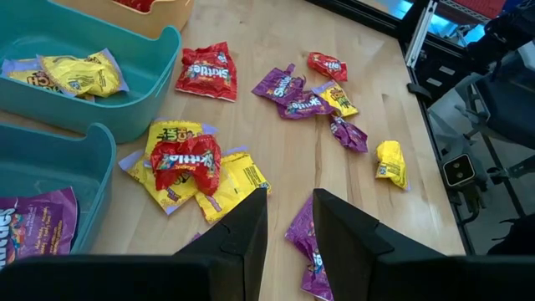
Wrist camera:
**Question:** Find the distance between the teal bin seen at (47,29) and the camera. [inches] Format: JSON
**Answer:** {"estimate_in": 12.8}

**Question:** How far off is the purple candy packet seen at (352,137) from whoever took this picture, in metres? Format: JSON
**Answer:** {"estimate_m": 0.404}

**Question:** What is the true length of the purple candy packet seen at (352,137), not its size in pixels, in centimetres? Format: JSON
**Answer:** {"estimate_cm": 6.1}

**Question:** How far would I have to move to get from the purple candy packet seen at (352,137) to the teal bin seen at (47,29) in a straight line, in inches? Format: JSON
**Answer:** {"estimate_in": 16.5}

